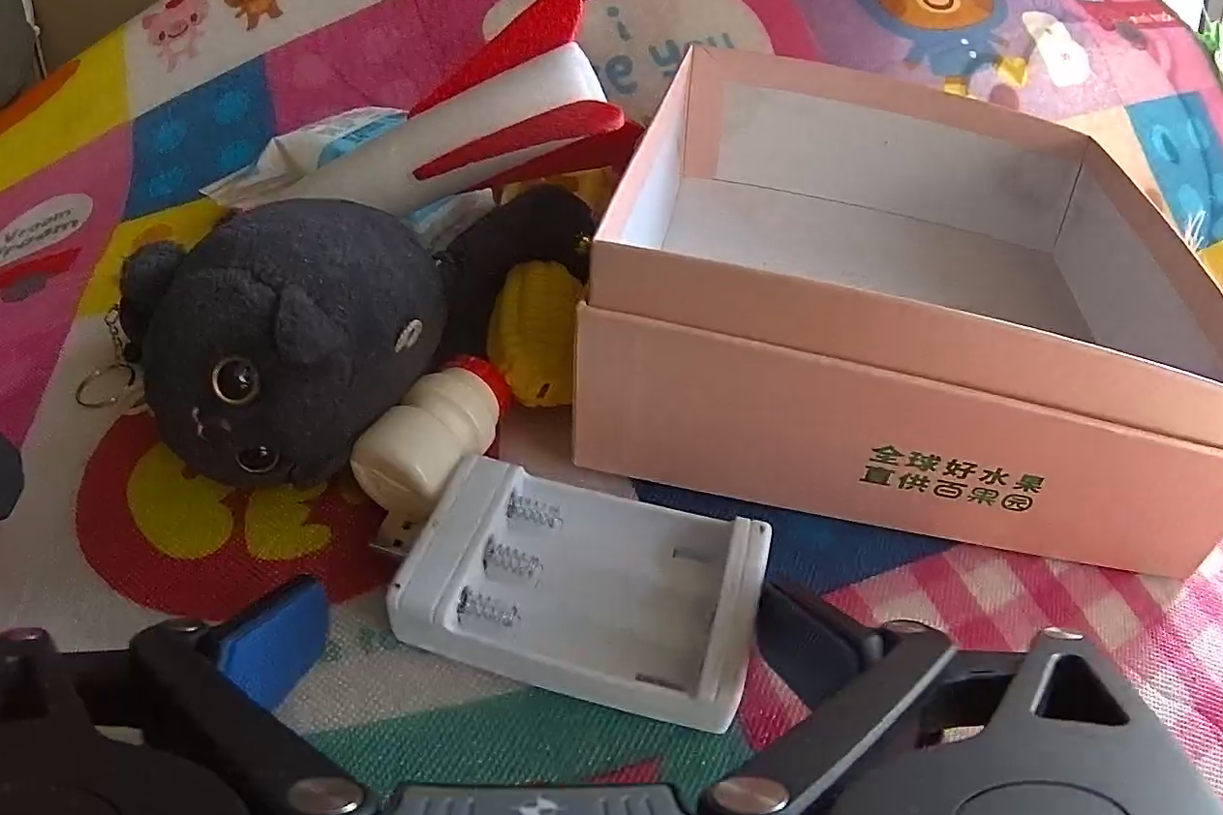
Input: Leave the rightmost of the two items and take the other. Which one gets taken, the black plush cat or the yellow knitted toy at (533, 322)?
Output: the black plush cat
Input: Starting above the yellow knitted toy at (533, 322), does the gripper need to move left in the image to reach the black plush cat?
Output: yes
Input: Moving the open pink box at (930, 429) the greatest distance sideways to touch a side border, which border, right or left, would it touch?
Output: left
